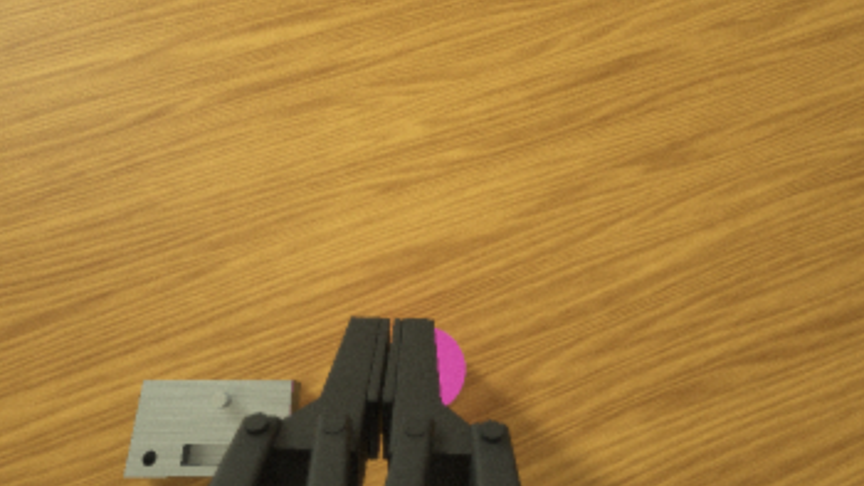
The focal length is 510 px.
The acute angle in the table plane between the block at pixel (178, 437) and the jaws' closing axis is 2 degrees.
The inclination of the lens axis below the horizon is 72 degrees.
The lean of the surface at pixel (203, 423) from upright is 90 degrees.
